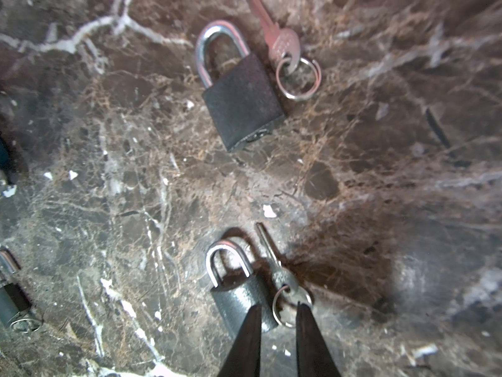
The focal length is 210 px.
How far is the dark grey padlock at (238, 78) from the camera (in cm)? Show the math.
Actual size ≈ 3.1 cm
Edge pixels: (202, 96), (263, 67)
Size in pixels = √((263 − 202)² + (96 − 67)²) = 68 px
Depth = focal length × actual size ÷ size in pixels = 210 × 3.1 ÷ 68 = 9.6 cm
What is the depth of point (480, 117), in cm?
7.8
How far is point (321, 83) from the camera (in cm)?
9.2
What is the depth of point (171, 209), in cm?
12.9
